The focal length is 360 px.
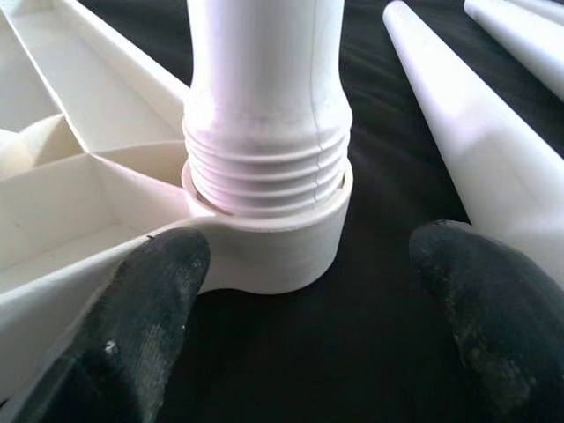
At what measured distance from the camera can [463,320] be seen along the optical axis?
0.247 ft

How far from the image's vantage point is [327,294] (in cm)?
12.5

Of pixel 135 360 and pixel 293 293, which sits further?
pixel 293 293

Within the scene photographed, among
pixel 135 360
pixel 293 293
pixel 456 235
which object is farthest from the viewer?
pixel 293 293

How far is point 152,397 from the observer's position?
0.218 feet

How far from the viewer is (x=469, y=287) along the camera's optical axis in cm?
7.5

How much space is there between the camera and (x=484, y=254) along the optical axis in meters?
0.076

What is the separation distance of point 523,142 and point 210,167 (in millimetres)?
117

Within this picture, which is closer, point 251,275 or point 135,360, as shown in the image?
point 135,360

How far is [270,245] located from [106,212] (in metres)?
0.089

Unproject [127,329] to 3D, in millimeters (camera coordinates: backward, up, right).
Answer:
(-62, -22, -27)

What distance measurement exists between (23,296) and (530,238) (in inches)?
5.60

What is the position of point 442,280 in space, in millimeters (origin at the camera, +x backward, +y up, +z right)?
(-85, -18, 38)

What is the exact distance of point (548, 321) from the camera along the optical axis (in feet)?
0.198

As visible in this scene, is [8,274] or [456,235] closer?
[456,235]

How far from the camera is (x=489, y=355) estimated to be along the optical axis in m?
0.066

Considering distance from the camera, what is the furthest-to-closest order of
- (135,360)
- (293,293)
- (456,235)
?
1. (293,293)
2. (456,235)
3. (135,360)

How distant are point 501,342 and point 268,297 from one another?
7.5 centimetres

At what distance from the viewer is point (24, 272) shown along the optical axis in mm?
139

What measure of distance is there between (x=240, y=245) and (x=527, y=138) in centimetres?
11.5

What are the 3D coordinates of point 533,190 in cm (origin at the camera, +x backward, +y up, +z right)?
(-12.0, 0.5, 8.5)

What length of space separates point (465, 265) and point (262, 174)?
0.167ft

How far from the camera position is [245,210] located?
97 millimetres
